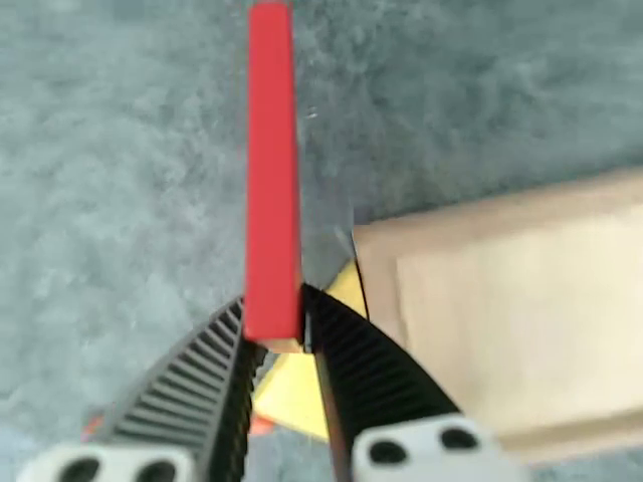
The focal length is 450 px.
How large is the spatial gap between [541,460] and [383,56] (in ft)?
0.522

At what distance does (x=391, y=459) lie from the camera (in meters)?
0.074

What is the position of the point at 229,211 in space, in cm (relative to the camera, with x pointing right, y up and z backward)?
(-2.6, 1.1, -13.1)

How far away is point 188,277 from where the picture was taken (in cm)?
14.3

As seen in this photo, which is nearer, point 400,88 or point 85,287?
point 400,88

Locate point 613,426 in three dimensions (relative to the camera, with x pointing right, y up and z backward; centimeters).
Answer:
(11.4, -6.9, -17.5)

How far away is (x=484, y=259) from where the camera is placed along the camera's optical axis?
14.2 cm

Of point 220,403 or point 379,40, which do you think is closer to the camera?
point 220,403

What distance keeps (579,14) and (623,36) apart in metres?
0.014

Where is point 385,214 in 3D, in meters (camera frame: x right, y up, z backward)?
(0.019, 0.010, -0.133)

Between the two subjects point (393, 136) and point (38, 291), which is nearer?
point (393, 136)

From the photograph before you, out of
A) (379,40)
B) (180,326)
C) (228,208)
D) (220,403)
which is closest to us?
(220,403)

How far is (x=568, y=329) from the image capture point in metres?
0.161

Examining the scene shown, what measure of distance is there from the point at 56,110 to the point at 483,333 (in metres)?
0.146

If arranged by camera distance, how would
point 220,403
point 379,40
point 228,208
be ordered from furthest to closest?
point 228,208, point 379,40, point 220,403

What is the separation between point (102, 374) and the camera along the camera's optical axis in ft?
0.535

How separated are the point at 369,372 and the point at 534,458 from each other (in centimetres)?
12.2

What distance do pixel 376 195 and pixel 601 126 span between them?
0.063m

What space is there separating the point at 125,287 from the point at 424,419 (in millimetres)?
104

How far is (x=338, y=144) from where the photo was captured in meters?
0.121

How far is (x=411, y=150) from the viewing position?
123 mm

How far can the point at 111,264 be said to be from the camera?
0.461 feet

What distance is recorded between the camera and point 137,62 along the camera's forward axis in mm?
111
